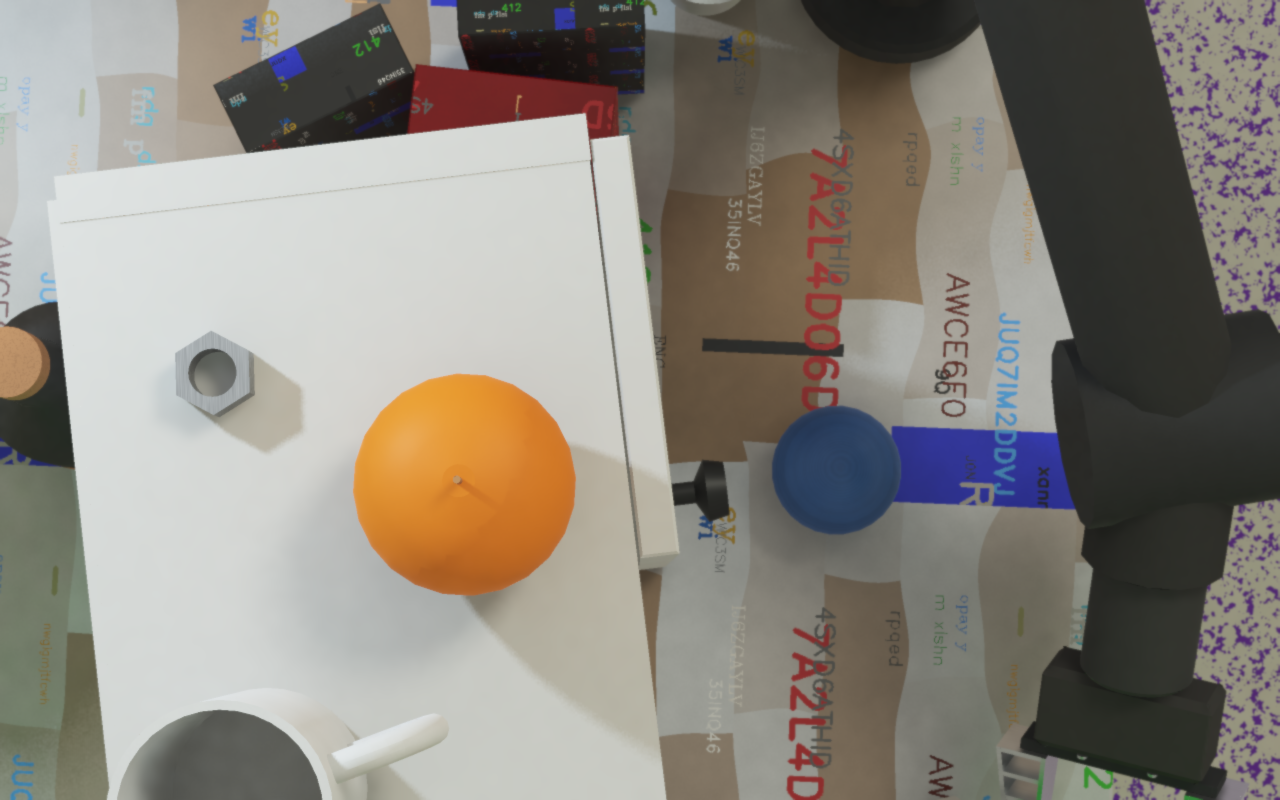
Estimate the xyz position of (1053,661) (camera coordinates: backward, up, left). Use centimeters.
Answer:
(-132.4, -12.4, -19.6)

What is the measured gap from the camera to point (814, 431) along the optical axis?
142.0cm

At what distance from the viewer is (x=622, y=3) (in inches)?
51.76

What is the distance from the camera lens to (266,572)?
0.984 meters

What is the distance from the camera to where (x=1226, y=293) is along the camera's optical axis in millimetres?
2406

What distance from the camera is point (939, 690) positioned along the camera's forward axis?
1.469m

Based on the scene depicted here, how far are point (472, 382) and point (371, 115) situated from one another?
0.461m

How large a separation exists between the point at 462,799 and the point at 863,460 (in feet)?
1.578

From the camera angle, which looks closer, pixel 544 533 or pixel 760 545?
pixel 544 533

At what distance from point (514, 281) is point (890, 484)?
1.554ft

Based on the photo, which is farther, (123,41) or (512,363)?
(123,41)

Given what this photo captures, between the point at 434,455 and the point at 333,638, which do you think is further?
the point at 333,638

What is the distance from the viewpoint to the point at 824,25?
1.472 m

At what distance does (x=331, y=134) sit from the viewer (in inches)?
53.91

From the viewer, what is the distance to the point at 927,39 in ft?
4.782

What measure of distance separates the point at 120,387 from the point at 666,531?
0.200 meters

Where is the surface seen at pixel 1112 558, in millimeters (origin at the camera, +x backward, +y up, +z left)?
(-1267, -72, -214)
